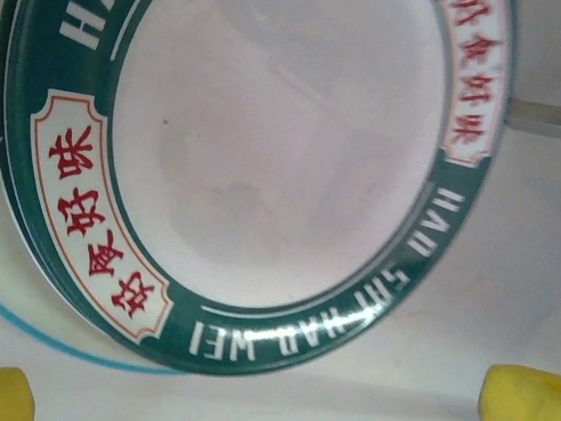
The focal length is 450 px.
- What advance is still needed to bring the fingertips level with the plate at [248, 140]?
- For the fingertips to be even with the plate at [248, 140], the arm must advance 3.7 inches.
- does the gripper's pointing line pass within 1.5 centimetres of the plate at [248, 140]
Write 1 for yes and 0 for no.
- 0
